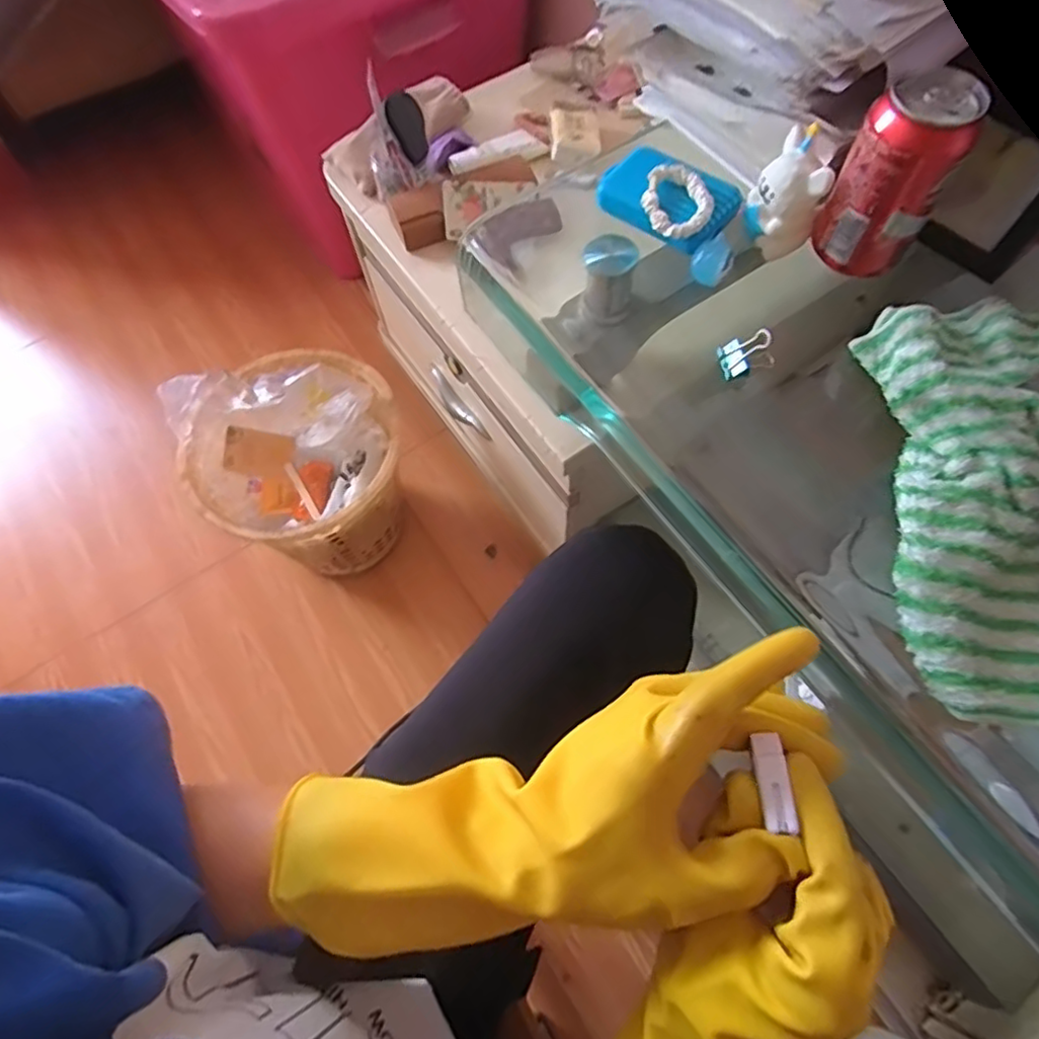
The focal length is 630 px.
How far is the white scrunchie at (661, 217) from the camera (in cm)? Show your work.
Opposite edges: (677, 163), (677, 240)
True size ≈ 5.6 cm
Size in the image = 240 - 163 = 77 px
Depth = focal length · true size / size in the image = 630 · 5.6 / 77 = 45.8 cm
